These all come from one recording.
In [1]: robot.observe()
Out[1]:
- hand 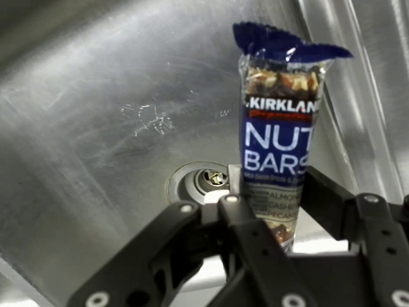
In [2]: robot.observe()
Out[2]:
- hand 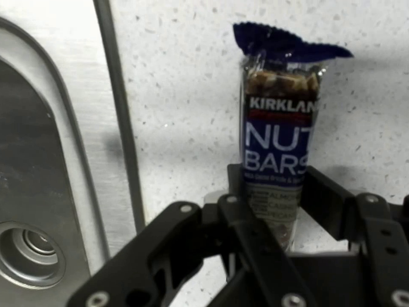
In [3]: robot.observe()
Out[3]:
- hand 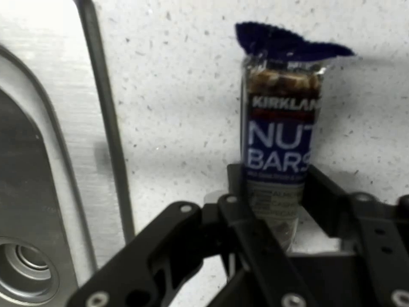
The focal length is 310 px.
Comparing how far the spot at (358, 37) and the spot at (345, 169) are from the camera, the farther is the spot at (345, 169).
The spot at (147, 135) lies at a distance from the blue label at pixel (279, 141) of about 8 centimetres.
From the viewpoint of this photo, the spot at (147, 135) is 18 centimetres away.
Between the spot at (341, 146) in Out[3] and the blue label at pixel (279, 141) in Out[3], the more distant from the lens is the spot at (341, 146) in Out[3].
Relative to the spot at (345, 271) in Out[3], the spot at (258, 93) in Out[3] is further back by 4 centimetres.
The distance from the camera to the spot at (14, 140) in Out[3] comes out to 34 centimetres.
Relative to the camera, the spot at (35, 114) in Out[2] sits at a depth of 34 centimetres.
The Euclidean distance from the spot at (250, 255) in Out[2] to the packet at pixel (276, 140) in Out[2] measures 6 centimetres.
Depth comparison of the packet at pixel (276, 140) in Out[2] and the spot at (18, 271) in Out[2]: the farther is the spot at (18, 271) in Out[2].
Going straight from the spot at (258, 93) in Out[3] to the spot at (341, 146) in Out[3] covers 7 centimetres.
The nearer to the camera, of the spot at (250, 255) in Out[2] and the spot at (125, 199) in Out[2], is the spot at (250, 255) in Out[2].
